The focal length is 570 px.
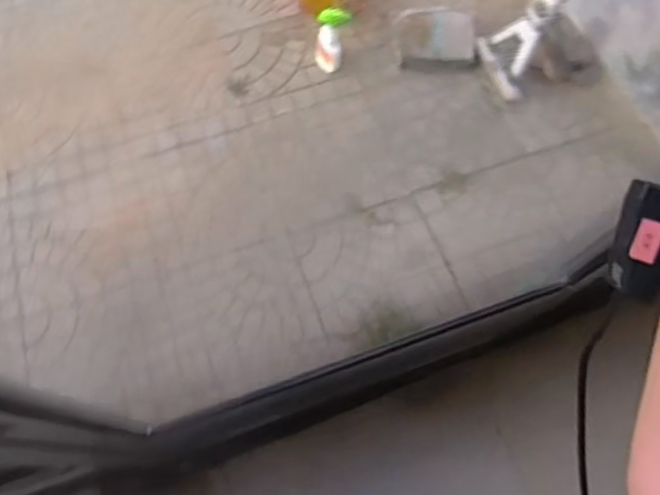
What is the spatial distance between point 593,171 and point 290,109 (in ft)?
3.184

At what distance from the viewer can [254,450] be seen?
133.2 cm

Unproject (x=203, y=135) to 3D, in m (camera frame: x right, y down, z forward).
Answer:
(-0.415, -0.372, 1.812)

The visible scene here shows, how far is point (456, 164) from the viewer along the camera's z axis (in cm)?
187.5

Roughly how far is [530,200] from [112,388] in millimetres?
1382

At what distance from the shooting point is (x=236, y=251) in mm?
1696

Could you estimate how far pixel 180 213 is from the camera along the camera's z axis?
1.710m

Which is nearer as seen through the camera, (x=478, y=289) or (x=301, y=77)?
(x=478, y=289)

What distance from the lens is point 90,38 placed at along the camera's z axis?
77.55 inches

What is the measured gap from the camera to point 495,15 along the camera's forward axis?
2.230m

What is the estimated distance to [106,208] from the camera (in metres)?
1.723

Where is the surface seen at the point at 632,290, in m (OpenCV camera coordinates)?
(0.178, 0.022, 0.370)

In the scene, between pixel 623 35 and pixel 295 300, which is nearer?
pixel 295 300

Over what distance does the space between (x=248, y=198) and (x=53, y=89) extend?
0.841 metres

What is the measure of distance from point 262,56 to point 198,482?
1317mm

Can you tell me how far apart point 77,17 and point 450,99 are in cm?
141.4

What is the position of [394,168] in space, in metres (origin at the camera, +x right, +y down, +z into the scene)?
(0.195, -0.253, 1.771)

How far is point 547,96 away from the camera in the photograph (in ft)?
6.200

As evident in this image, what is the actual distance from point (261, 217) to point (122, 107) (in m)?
0.647

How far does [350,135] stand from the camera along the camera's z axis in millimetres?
1784
